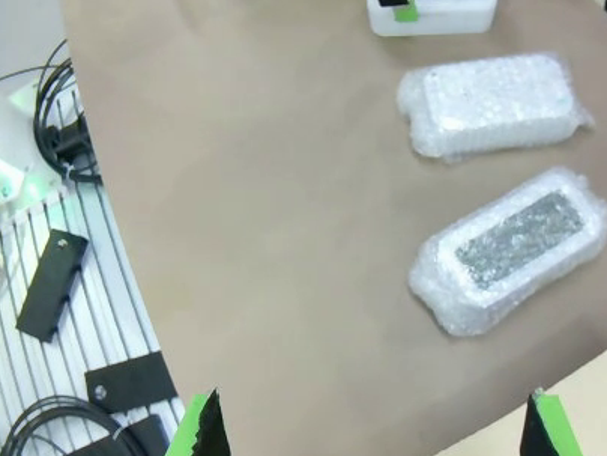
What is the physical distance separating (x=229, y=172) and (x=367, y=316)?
0.20 m

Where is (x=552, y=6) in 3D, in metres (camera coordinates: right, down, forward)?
(0.283, -0.260, 0.552)

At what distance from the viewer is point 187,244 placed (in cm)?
51.9

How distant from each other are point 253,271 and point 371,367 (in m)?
0.14

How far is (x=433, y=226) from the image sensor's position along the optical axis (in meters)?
0.48

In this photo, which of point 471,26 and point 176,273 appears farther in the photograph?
point 471,26

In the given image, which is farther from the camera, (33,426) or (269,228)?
(33,426)

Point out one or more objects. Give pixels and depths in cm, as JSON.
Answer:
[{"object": "wrapped clocks", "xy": [495, 104], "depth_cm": 45.8}]

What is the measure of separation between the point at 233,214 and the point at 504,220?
0.25 meters

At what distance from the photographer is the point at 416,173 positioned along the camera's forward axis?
50.4 centimetres

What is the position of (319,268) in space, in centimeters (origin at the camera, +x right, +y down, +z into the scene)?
(1.4, 3.6, 48.7)

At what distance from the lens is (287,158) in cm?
53.3

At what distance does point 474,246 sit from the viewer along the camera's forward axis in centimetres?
41.7

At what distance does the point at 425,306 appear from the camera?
457 mm

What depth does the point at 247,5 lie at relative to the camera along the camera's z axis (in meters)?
0.62

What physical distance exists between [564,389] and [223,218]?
0.34m

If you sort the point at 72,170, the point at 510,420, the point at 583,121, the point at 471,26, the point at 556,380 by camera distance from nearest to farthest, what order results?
the point at 510,420
the point at 556,380
the point at 583,121
the point at 471,26
the point at 72,170

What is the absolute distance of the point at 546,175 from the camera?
1.406 ft
